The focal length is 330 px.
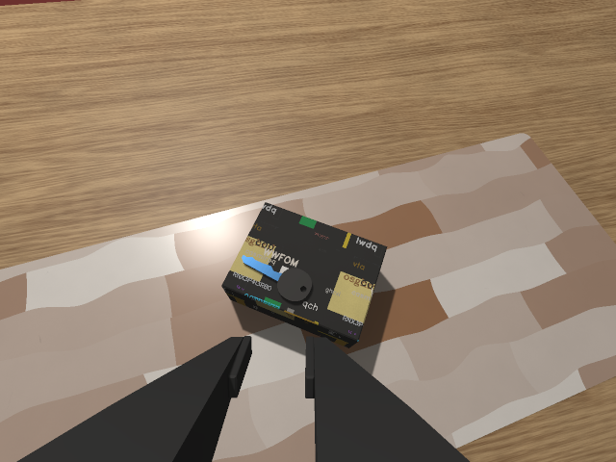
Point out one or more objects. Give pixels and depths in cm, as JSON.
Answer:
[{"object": "box", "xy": [327, 267], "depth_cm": 22.3}, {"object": "key", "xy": [284, 280], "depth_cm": 21.4}]

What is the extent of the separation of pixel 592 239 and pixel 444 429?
0.210 metres

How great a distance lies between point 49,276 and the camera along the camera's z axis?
248 millimetres

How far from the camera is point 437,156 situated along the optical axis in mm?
317

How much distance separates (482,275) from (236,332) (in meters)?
0.197

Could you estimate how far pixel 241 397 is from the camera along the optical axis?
22.0 cm

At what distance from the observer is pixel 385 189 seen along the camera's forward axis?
29.8cm

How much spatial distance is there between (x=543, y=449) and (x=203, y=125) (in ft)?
1.205

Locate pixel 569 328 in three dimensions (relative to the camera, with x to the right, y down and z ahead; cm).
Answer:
(19.8, 7.4, 25.1)

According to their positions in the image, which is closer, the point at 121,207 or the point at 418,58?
the point at 121,207

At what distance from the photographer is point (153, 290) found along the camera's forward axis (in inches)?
9.76

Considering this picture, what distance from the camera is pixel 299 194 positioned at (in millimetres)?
291

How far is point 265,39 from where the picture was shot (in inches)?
14.94

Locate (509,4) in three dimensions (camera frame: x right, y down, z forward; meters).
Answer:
(0.265, -0.297, 0.435)

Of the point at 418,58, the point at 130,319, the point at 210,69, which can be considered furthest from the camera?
the point at 418,58

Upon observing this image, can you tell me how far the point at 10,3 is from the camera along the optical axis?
1703mm

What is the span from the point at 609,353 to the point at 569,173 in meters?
0.164

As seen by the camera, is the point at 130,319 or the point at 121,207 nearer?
the point at 130,319
